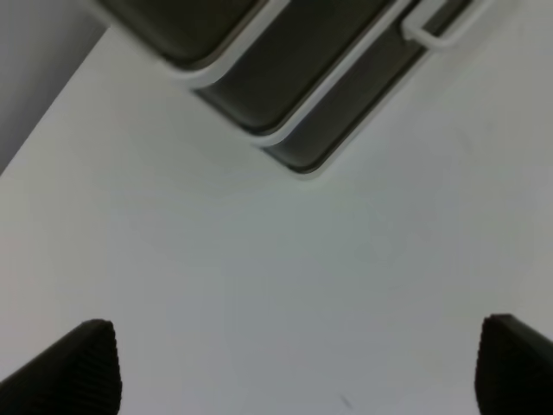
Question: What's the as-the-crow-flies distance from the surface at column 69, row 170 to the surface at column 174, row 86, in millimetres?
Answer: about 127 mm

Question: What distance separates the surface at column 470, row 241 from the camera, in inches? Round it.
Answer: about 15 in

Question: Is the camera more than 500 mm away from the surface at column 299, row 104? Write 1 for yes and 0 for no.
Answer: 0

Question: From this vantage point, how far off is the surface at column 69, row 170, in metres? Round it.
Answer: about 0.49 m

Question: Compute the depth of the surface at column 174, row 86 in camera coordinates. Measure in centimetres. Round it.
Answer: about 47 cm

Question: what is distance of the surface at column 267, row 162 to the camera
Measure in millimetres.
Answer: about 429 mm

